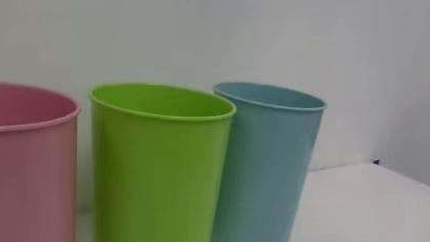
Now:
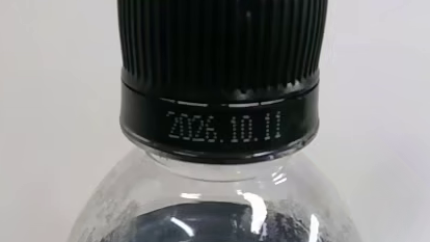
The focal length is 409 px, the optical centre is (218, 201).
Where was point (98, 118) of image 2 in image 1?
out of view
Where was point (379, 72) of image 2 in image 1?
out of view
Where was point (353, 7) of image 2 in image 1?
out of view
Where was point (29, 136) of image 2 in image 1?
out of view
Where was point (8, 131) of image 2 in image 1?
out of view
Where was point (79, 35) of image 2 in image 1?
out of view
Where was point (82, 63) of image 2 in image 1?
out of view
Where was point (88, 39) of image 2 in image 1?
out of view
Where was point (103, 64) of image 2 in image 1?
out of view
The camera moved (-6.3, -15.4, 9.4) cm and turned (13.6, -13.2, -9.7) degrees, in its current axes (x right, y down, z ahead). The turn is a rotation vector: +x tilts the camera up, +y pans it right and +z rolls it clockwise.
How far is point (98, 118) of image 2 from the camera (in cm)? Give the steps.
Match in image 1: out of view, so can't triangulate
Depth ≈ 42.5 cm
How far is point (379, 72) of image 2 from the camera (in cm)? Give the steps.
Match in image 1: out of view, so can't triangulate
Depth ≈ 49.2 cm
